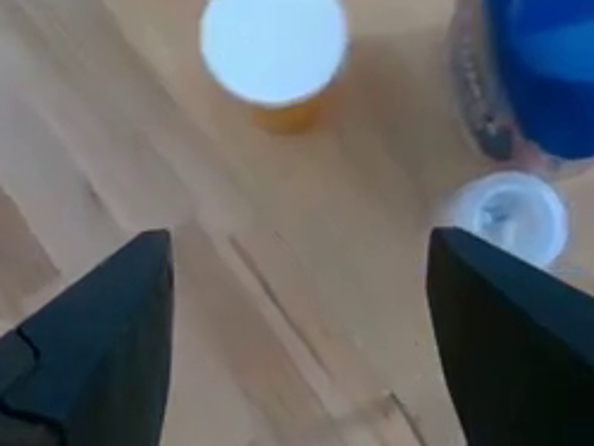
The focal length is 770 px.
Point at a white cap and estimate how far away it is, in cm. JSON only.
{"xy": [275, 39], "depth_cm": 23.9}
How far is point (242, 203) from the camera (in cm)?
44.7
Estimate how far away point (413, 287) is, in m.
0.284
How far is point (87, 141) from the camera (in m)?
0.461
